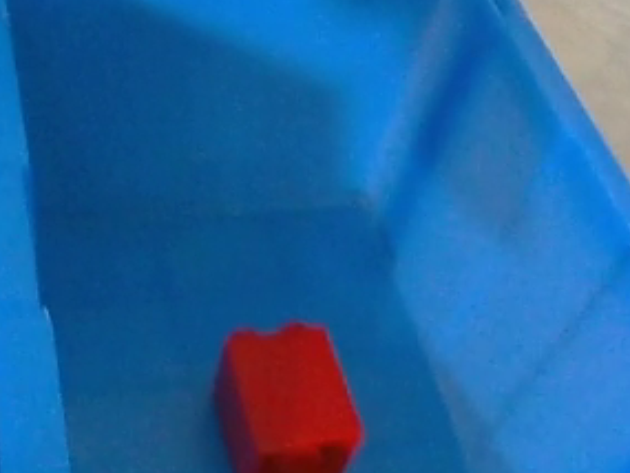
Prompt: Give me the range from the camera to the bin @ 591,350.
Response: 21.7cm

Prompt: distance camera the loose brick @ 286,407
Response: 24.2cm

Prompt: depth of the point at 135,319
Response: 28.7cm

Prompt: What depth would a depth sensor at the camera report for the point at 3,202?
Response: 17.0cm

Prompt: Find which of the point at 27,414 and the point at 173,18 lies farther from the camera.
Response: the point at 173,18

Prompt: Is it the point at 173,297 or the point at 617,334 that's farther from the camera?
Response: the point at 173,297

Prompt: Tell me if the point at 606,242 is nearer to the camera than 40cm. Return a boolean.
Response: true

